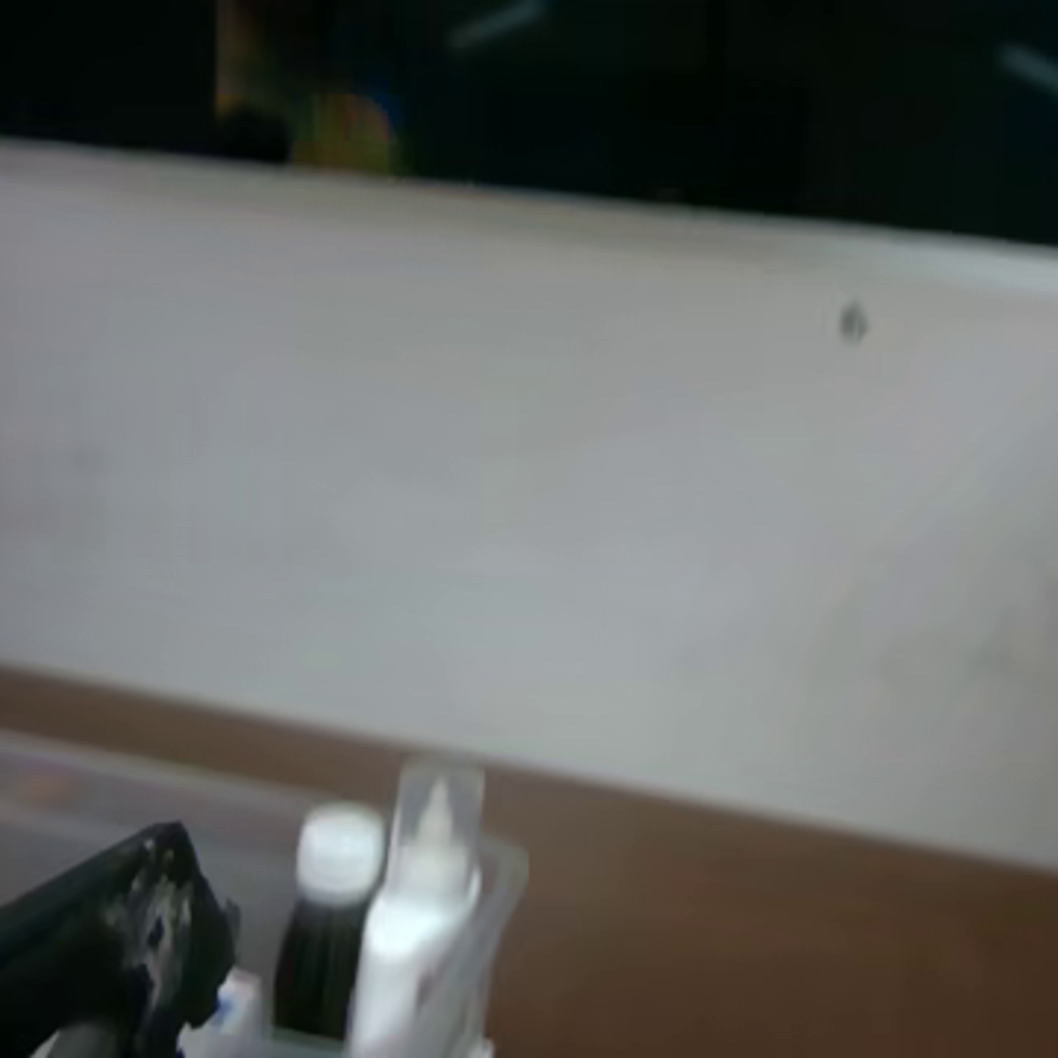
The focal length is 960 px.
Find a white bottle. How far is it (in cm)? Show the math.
Pixel: (418, 912)
Edge pixels: (374, 903), (462, 925)
Size in pixels = sqrt((462 - 374)^2 + (925 - 903)^2) = 91 px
True size: about 3.3 cm
Depth = focal length * true size / size in pixels = 960 * 3.3 / 91 = 34.8 cm
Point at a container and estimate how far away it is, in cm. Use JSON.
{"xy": [19, 803], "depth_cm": 42.4}
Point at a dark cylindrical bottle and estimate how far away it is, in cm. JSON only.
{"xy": [339, 841], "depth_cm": 35.6}
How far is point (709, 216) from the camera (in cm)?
60.8
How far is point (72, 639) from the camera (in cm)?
73.5
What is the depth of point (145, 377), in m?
0.688
